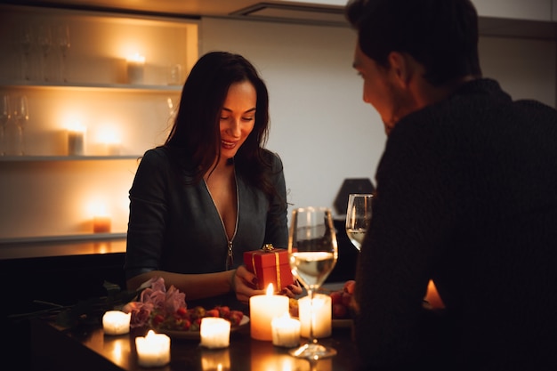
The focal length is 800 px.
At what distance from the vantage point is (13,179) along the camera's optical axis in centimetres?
378

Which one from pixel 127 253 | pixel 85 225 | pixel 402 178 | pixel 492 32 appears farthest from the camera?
pixel 492 32

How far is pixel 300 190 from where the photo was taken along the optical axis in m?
4.26

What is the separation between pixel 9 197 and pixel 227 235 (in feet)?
6.16

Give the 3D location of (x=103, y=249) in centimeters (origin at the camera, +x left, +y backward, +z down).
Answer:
(76, -349, 28)

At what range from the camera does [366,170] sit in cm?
448

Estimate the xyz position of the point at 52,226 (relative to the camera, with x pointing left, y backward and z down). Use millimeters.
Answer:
(1083, -3846, 196)

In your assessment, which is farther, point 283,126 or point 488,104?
point 283,126

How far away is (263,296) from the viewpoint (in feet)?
4.89

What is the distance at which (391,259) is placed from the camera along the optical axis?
3.20ft

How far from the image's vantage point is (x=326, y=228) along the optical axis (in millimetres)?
1268

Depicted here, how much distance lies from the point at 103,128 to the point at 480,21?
6.81 ft

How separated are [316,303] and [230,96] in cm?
92

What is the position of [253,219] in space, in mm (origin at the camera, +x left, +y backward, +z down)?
(72, -2295, 96)

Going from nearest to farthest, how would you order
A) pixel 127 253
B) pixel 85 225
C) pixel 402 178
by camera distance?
pixel 402 178, pixel 127 253, pixel 85 225

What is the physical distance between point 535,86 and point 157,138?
2432 mm

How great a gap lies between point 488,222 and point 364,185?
3.47m

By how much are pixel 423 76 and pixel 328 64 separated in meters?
3.29

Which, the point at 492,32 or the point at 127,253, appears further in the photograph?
the point at 492,32

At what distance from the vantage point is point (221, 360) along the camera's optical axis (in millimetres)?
1303

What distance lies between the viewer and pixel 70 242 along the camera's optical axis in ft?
12.4

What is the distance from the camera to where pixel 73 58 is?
3.83 metres

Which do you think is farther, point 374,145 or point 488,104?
point 374,145
